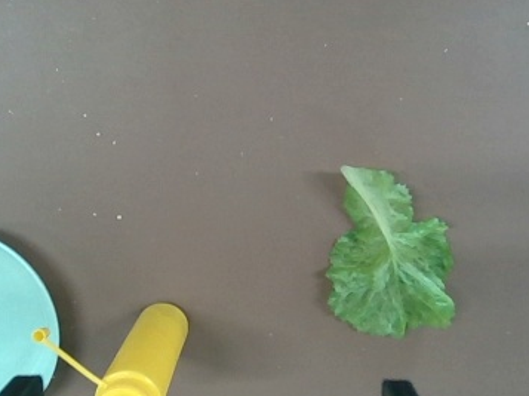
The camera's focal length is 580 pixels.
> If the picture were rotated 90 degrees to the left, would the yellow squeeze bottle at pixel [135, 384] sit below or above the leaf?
Below.
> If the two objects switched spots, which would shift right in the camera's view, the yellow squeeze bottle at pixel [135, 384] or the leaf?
The yellow squeeze bottle.
